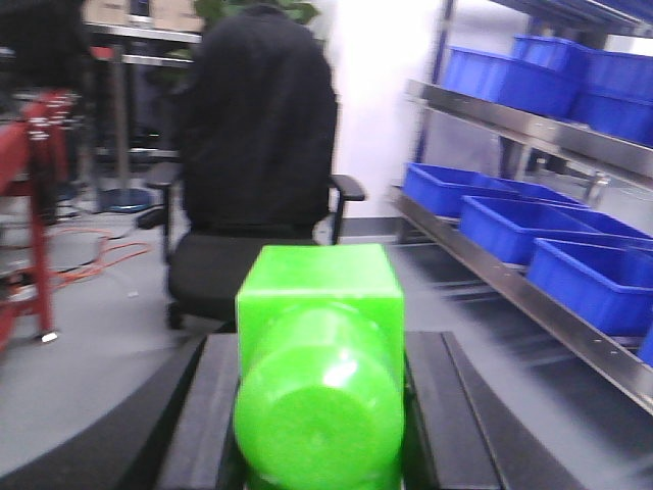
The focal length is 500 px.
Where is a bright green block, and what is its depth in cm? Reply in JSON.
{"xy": [319, 296], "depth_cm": 9.1}
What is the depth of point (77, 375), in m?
1.57
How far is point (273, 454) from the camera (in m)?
0.08
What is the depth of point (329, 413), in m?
0.08
